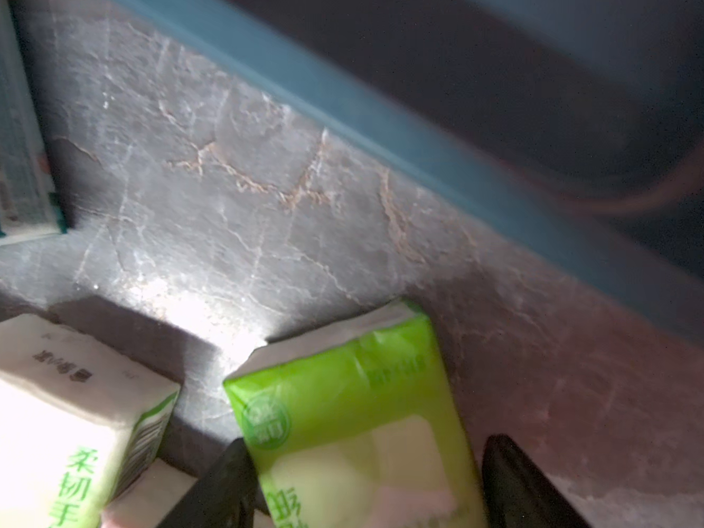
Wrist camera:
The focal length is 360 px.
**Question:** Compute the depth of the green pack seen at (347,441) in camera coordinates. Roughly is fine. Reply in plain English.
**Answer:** The green pack seen at (347,441) lies at roughly 0.08 m from the camera.

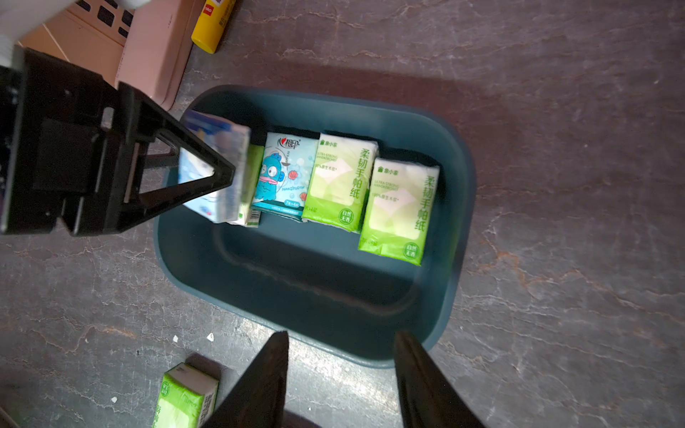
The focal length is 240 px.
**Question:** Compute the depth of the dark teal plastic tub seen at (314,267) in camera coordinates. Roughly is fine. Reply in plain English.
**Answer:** The dark teal plastic tub seen at (314,267) lies at roughly 0.24 m from the camera.

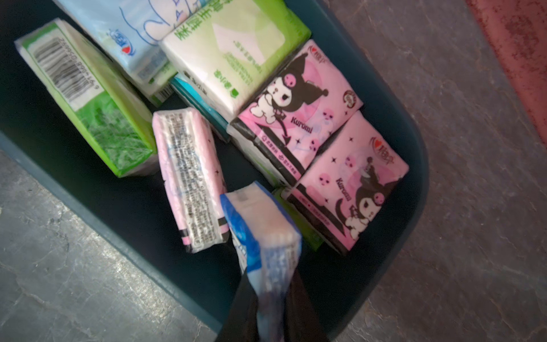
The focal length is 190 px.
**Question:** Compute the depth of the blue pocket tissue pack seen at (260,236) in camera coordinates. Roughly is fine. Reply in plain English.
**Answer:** The blue pocket tissue pack seen at (260,236) lies at roughly 0.07 m from the camera.

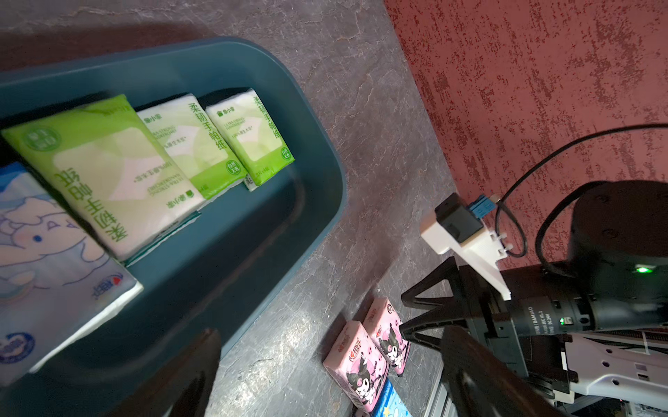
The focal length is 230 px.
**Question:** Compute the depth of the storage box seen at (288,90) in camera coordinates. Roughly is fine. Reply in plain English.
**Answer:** The storage box seen at (288,90) lies at roughly 0.22 m from the camera.

